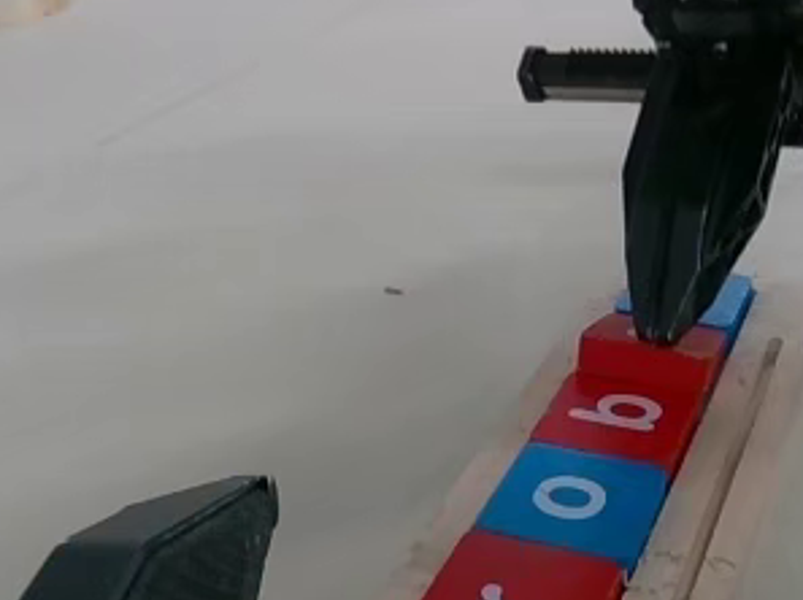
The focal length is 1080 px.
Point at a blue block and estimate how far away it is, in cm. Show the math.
Pixel: (571, 501)
Edge pixels: (504, 478), (652, 521)
Size in the image = √((652 − 504)² + (521 − 478)²) = 154 px
Real size ≈ 3.1 cm
Distance = focal length × real size / size in the image = 1080 × 3.1 / 154 = 21.7 cm
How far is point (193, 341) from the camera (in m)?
0.281
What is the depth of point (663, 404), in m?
0.237
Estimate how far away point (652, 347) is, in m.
0.248
